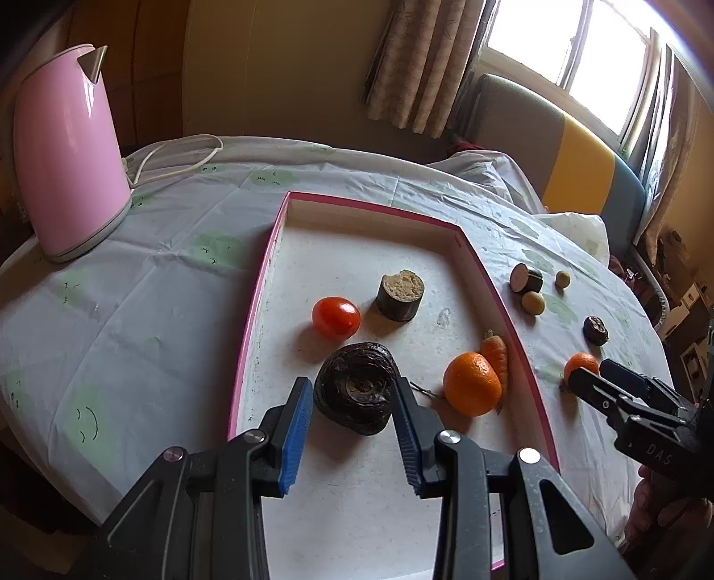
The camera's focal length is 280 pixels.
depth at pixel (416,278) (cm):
20.2
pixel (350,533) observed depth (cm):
10.6
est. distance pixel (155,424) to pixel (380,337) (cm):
16.0
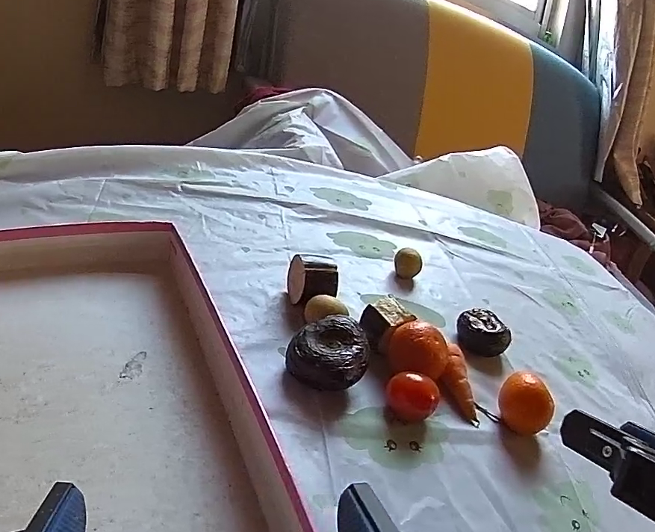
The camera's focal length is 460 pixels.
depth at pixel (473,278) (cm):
43.7
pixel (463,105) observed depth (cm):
119.0
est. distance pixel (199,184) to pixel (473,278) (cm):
27.9
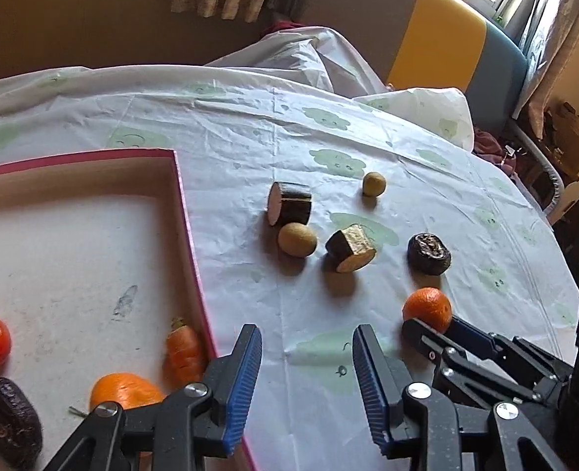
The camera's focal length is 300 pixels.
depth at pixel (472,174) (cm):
44.6
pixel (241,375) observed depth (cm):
8.9
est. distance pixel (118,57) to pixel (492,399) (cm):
133.3
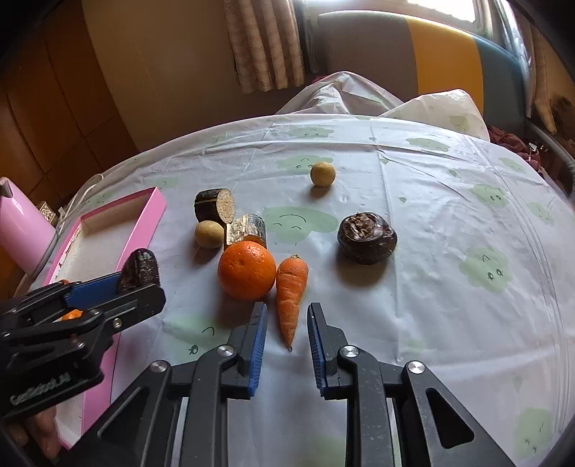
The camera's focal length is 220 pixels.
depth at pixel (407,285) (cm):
13.6
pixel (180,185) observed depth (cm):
27.6
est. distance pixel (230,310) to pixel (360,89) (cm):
69.8
